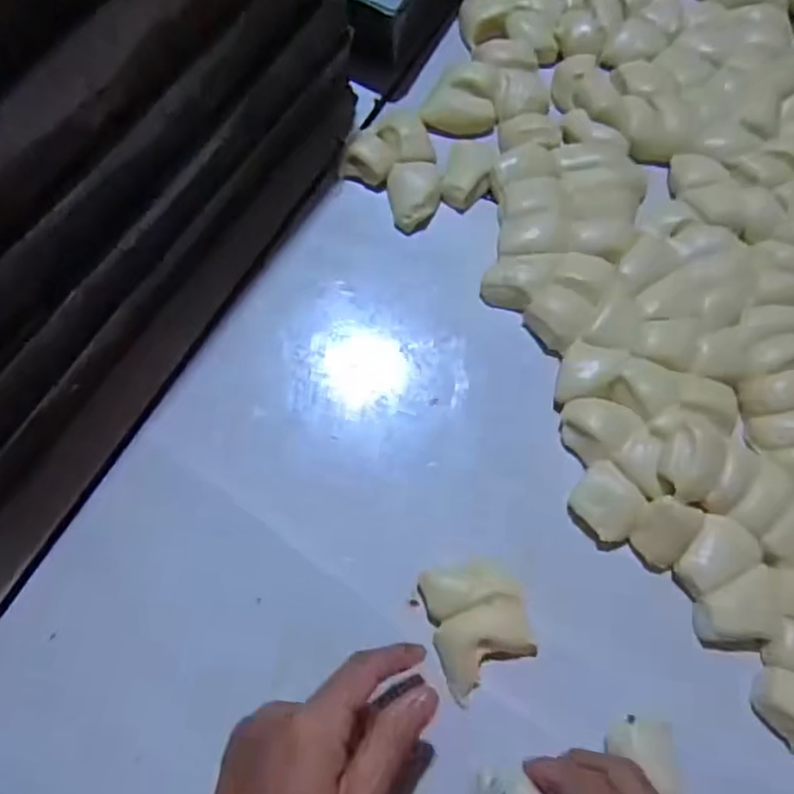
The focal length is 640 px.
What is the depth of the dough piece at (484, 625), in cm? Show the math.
Endpoints: (426, 570), (466, 704)
Real size ≈ 8.1 cm
Apparent size = √((466 - 426)² + (704 - 570)²) = 140 px
Distance from the camera = focal length · real size / apparent size = 640 · 8.1 / 140 = 37.0 cm
